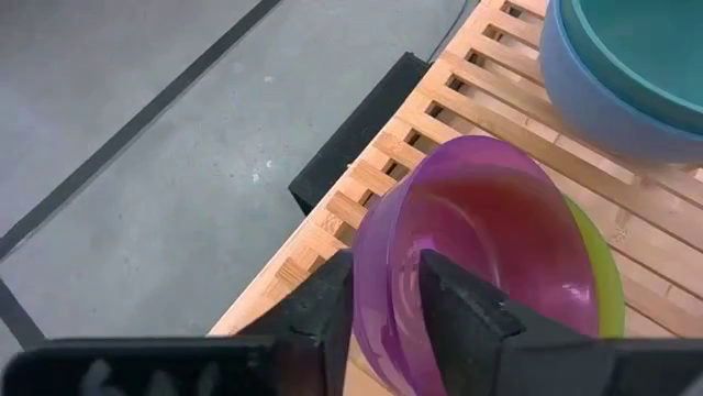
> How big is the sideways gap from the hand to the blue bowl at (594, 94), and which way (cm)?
Right: 10.6 cm
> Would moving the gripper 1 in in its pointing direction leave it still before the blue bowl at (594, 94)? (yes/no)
Yes
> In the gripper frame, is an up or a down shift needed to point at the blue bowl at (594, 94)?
Up
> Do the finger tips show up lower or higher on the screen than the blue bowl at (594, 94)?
Lower
